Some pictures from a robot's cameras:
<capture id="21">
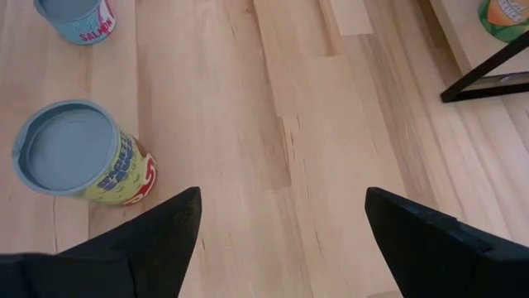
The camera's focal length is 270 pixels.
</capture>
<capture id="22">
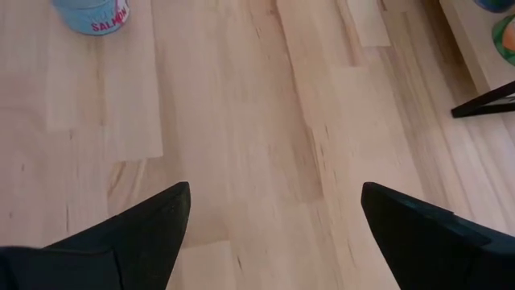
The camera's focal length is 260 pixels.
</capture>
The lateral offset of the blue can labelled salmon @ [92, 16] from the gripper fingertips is 156 mm left.
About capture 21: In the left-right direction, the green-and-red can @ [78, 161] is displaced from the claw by 130 mm left.
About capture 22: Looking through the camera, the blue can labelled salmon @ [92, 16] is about 227 mm away.
